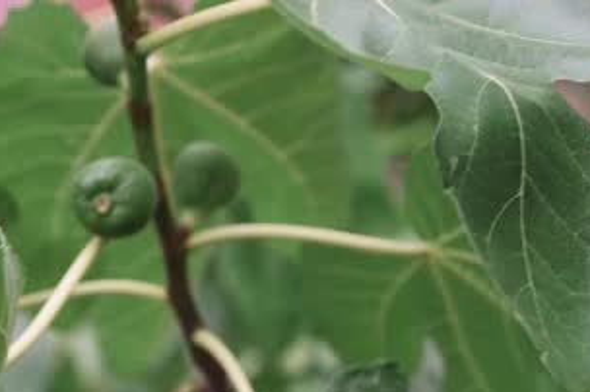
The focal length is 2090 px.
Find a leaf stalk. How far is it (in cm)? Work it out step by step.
Position in the image: (307, 237)
Edge pixels: (193, 235), (433, 249)
Size in the image = sqrt((433 - 193)**2 + (249 - 235)**2) = 240 px
Actual size ~ 7.0 cm
Distance = focal length * actual size / size in the image = 2090 * 7.0 / 240 = 61.0 cm
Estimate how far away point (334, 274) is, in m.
0.69
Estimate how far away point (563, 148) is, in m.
0.51
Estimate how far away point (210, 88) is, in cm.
69.8
